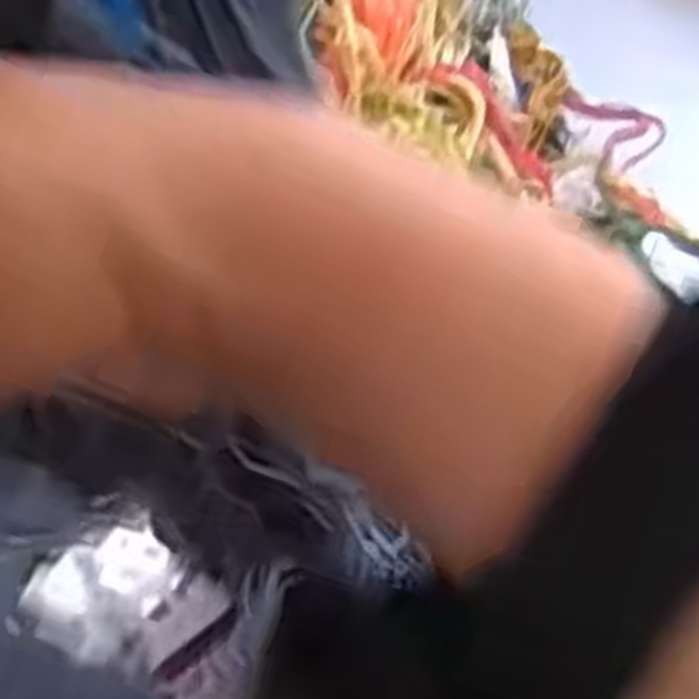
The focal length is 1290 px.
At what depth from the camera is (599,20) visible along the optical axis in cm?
85.9

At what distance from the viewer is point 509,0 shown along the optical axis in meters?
0.79

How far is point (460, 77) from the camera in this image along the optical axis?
2.275ft

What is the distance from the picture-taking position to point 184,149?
16.3 cm

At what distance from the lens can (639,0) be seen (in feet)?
2.87

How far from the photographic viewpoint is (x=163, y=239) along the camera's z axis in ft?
0.52

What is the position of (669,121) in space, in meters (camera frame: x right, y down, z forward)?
(0.194, -0.137, 0.784)

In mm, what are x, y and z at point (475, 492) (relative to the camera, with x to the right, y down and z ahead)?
(16, 18, 162)

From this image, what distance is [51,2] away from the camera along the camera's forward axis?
0.653 feet

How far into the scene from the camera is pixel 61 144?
16.5 centimetres

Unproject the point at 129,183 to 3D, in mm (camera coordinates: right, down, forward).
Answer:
(-26, -20, 162)

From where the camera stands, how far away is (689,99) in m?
0.81
